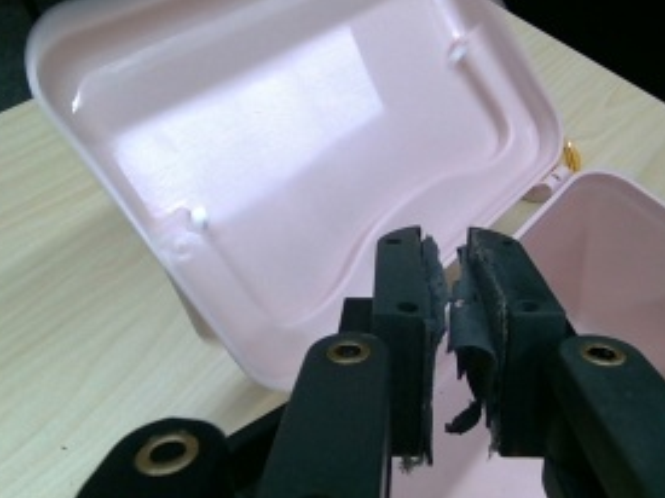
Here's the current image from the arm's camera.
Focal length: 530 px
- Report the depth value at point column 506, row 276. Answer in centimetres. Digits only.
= 9
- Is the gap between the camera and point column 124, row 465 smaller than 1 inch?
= no
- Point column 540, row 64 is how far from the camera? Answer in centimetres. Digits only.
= 53
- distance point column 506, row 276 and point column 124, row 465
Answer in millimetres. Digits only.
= 62
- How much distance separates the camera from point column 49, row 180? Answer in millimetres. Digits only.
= 415
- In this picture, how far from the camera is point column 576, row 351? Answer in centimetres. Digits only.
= 7
